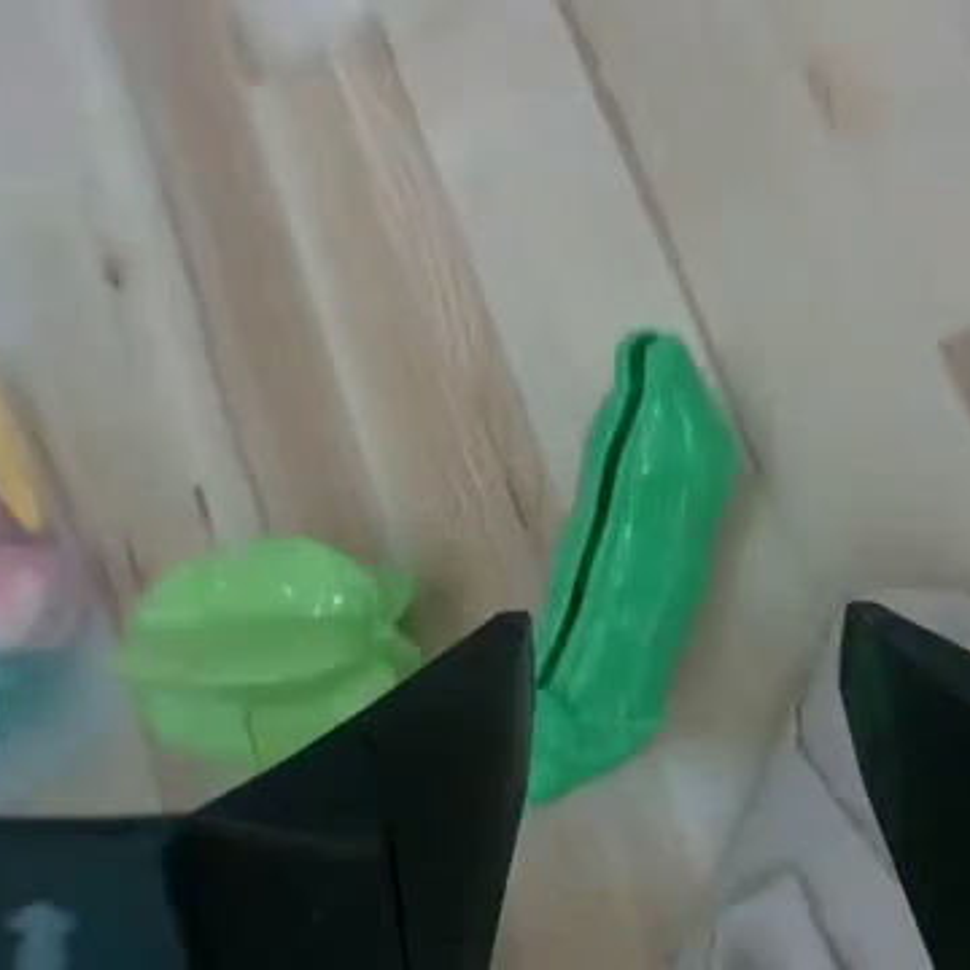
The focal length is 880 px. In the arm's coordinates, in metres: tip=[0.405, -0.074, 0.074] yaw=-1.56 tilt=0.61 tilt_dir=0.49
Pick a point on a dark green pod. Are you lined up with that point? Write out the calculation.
Dark green pod: at (634, 564)
Going straight down, the gripper lands at: (767, 649)
Offset right in the image: about -0.021 m
Offset up in the image: about 0.016 m
Image right, in the arm's axes = (cos(yaw), sin(yaw)) = (cos(-1.56), sin(-1.56)) = (0.011, -1.000)
Image up, in the arm's axes = (-sin(yaw), cos(yaw)) = (1.000, 0.011)
Move = offset right * image right + offset up * image up = -0.021 * (0.011, -1.000) + 0.016 * (1.000, 0.011) = (0.016, 0.021) m
New position = tip + move = (0.405, -0.074) + (0.016, 0.021) = (0.421, -0.053) m
Distance to move = sqrt(0.016^2 + 0.021^2) = 0.026 m
Lined up (within 0.02 m)? 0.026 >= 0.02, so no
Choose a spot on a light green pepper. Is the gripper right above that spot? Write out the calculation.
Light green pepper: at (257, 648)
Going straight down, the gripper lands at: (767, 649)
Offset right in the image: about -0.096 m
Offset up in the image: about 0.001 m
Image right, in the arm's axes = (cos(yaw), sin(yaw)) = (cos(-1.56), sin(-1.56)) = (0.011, -1.000)
Image up, in the arm's axes = (-sin(yaw), cos(yaw)) = (1.000, 0.011)
Move = offset right * image right + offset up * image up = -0.096 * (0.011, -1.000) + 0.001 * (1.000, 0.011) = (0.000, 0.096) m
New position = tip + move = (0.405, -0.074) + (0.000, 0.096) = (0.405, 0.022) m
Distance to move = sqrt(0.000^2 + 0.096^2) = 0.096 m
Lined up (within 0.02 m)? 0.096 >= 0.02, so no
